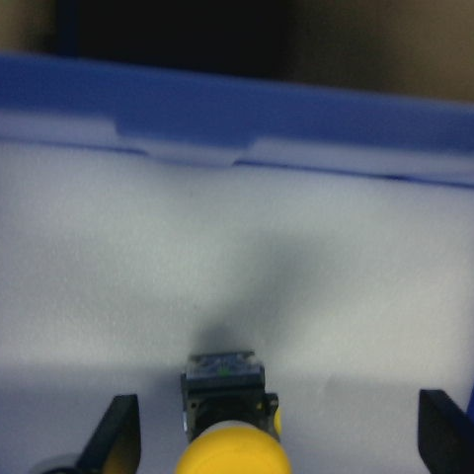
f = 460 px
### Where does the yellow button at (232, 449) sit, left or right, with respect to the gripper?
left

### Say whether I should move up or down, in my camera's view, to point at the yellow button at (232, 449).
down

